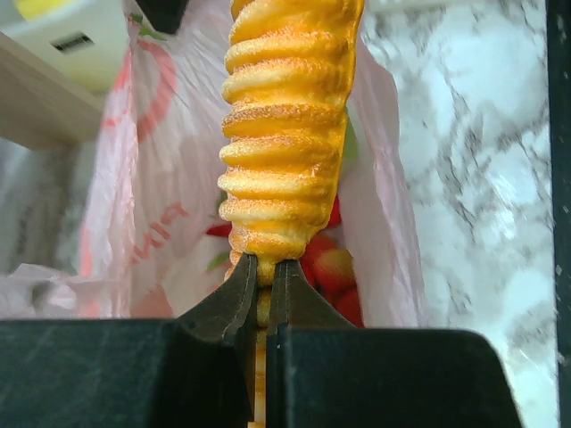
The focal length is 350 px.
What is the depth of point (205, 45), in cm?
19.1
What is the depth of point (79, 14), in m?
0.35
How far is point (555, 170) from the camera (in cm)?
30.5
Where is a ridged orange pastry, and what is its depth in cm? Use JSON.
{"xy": [290, 57], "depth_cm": 11.4}
